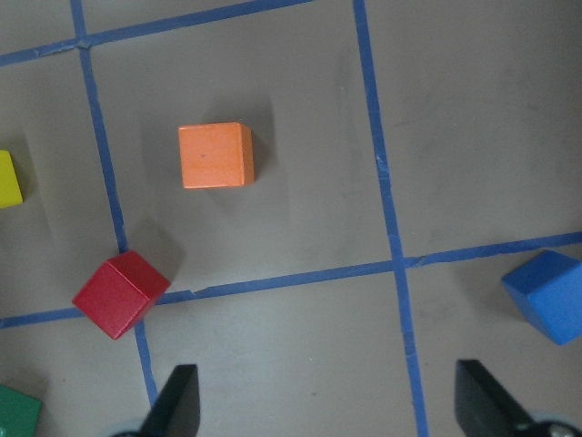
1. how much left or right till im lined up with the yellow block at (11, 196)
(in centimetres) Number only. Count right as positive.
-26.5
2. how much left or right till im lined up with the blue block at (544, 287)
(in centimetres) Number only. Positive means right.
+17.6
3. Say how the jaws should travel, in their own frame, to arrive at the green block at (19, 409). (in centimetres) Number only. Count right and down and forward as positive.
(-27.0, +14.7, +21.9)
